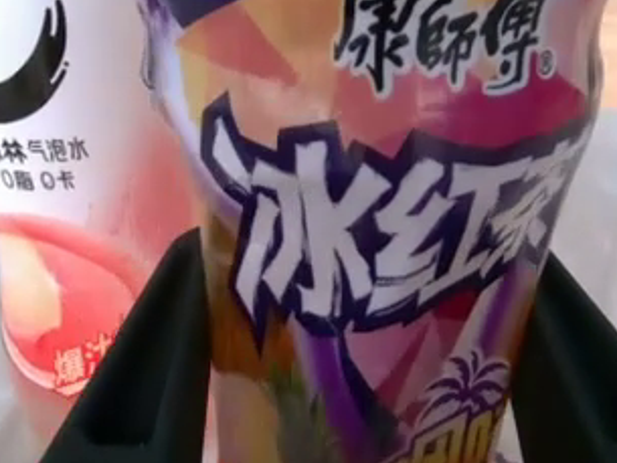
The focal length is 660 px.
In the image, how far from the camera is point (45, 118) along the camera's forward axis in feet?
0.400

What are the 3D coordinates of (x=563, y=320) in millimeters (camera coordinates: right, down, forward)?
(37, 13, 96)

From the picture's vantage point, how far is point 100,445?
3.05 inches

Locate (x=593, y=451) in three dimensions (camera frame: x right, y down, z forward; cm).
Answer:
(3.4, 2.6, 7.6)

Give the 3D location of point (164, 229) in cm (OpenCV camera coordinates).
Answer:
(-3.2, 0.0, 14.6)

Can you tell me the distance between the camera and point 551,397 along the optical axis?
9.0 centimetres

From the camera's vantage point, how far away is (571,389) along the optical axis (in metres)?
0.084

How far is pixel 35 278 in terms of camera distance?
0.141 m

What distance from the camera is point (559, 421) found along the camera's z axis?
0.287 ft

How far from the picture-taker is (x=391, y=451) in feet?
0.301

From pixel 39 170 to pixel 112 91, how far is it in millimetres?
21

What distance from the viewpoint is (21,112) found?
12.1 centimetres

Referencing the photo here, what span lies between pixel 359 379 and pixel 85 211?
76 mm

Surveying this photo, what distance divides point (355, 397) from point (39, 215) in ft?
0.265

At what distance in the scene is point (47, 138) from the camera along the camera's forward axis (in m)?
0.124
